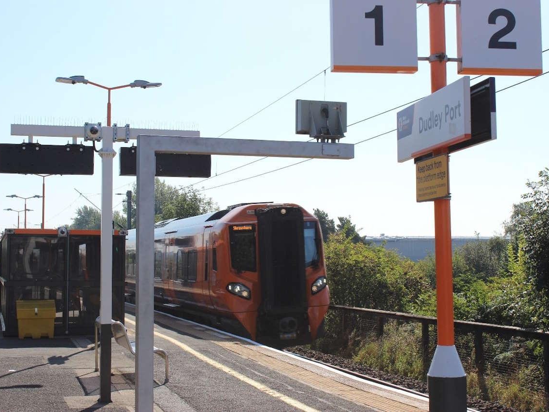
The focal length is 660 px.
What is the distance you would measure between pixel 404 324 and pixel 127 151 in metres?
8.13

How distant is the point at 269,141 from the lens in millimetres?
6262

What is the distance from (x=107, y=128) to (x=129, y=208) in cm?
3825

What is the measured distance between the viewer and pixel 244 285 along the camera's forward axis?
16.1 metres

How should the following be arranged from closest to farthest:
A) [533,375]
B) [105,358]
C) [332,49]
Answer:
[332,49]
[105,358]
[533,375]

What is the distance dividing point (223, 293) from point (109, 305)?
735 centimetres

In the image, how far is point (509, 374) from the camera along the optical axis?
36.1ft

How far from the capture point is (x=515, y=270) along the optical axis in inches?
518

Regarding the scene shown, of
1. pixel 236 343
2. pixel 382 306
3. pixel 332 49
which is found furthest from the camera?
pixel 382 306

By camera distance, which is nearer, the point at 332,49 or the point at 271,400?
the point at 332,49

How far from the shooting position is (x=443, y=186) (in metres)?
6.13

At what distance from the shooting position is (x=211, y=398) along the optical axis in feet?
28.0

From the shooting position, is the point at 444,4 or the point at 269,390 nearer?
the point at 444,4

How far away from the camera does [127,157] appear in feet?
31.6

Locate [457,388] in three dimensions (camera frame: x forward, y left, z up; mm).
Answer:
(5993, -1660, -1660)

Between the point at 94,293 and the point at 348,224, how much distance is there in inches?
436

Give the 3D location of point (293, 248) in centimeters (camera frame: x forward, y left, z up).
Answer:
(1659, -47, -108)

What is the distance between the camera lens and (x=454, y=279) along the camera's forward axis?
18.7m

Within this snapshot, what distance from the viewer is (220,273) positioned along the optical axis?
16.4 m

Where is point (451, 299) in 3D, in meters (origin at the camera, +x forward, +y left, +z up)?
(6.32, -1.70, -0.89)

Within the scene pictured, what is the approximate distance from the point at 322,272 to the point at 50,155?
29.9 ft

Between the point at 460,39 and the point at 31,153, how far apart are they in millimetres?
5935
